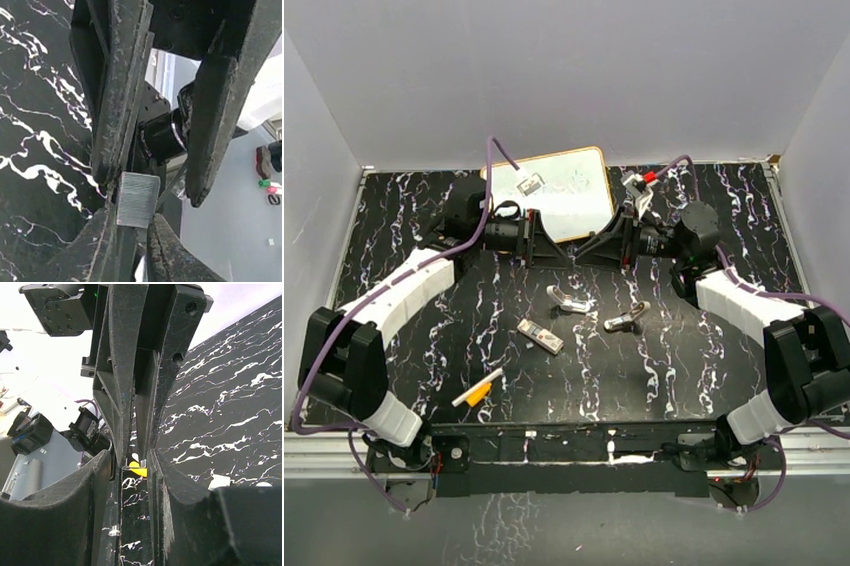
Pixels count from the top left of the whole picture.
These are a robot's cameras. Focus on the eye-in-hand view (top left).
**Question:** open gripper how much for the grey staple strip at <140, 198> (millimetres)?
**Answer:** 13 millimetres

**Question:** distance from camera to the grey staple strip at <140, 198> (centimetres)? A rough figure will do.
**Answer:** 14 centimetres

